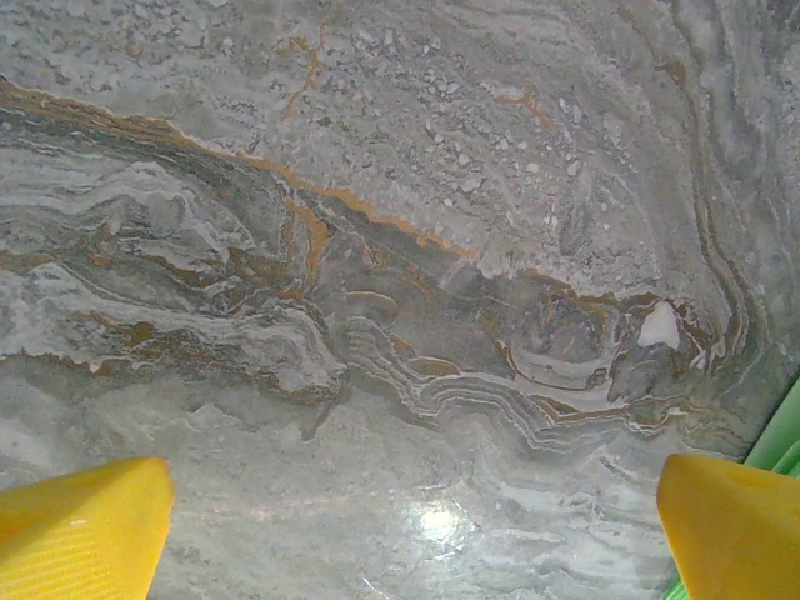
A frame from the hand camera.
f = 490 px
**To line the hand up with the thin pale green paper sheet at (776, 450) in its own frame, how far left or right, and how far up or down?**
right 6.4 inches and down 3.2 inches

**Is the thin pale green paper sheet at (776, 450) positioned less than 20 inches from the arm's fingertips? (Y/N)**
Y

